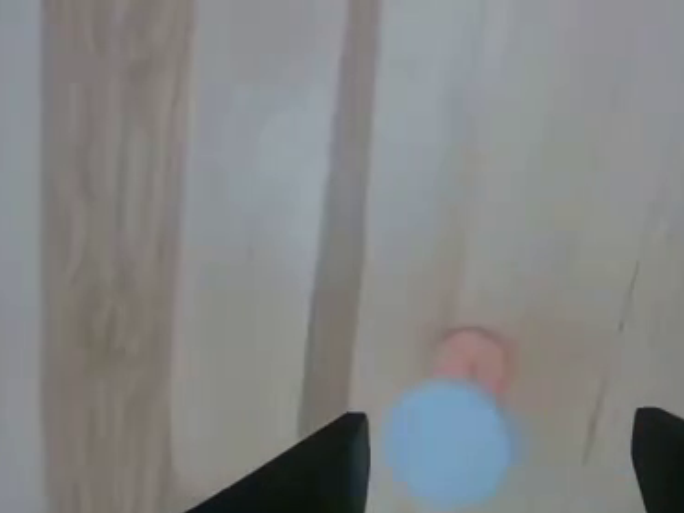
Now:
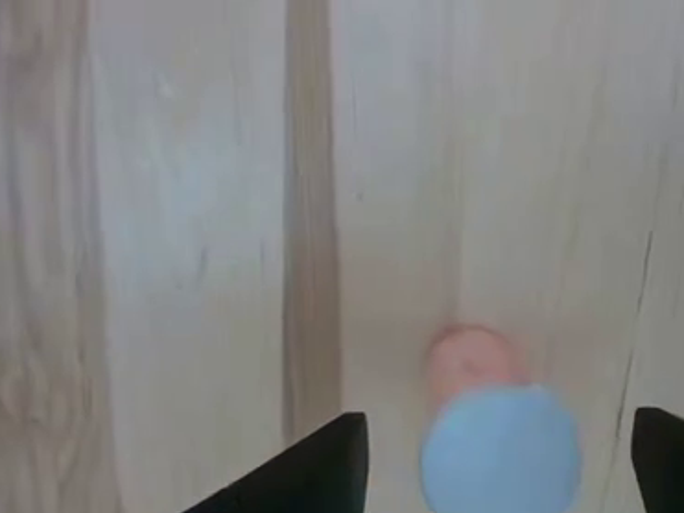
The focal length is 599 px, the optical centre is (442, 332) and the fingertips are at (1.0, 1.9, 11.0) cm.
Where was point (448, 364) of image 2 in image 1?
[448, 361]
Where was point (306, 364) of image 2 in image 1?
[325, 348]
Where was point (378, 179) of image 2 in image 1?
[403, 189]
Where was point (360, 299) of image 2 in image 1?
[376, 295]
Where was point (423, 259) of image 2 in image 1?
[433, 265]
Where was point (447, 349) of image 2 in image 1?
[447, 347]
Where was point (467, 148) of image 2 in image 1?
[480, 170]
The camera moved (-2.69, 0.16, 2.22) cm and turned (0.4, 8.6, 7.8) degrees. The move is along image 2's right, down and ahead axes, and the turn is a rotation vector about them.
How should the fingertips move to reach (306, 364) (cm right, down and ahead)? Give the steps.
In image 1: (325, 348)
Lens distortion: small
With the camera's turn undone = (325, 348) rotated by (-0.4, -8.6, -7.8) degrees = (232, 376)
Disparity in x = 232 - 306 = -74 px
Pixels from centre = 232 - 442 = -210 px
Depth = (focal length * move right - pixels from centre * move ahead) / disparity = (599 * (-2.69) - (-210) * 2.22) / (-74) = (-1611.31 - (-466.2)) / (-74) = -1145.11 / (-74) = 15.5 cm
Right of the camera = (x - centre x) * depth / focal length = (306 - 442) * 15.5 / 599 = -3.5 cm
Down from the camera = (y - centre y) * depth / focal length = (364 - 332) * 15.5 / 599 = 0.8 cm
From the fingertips = (right, down, depth) - fingertips = (-3.5, 0.8, 15.5) - (1.0, 1.9, 11.0) = (-4.5, -1.1, 4.5) cm
Between the fingers? no
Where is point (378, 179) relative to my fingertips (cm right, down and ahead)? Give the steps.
In image 1: (403, 189)
Lens distortion: small
With the camera's turn undone = (403, 189) rotated by (-0.4, -8.6, -7.8) degrees = (292, 203)
Disparity in x = 292 - 378 = -86 px
Pixels from centre = 292 - 442 = -150 px
Depth = (focal length * move right - pixels from centre * move ahead) / disparity = (599 * (-2.69) - (-150) * 2.22) / (-86) = (-1611.31 - (-333)) / (-86) = -1278.31 / (-86) = 14.9 cm
Right of the camera = (x - centre x) * depth / focal length = (378 - 442) * 14.9 / 599 = -1.6 cm
Down from the camera = (y - centre y) * depth / focal length = (179 - 332) * 14.9 / 599 = -3.8 cm
From the fingertips = (right, down, depth) - fingertips = (-1.6, -3.8, 14.9) - (1.0, 1.9, 11.0) = (-2.6, -5.7, 3.9) cm
Between the fingers? no
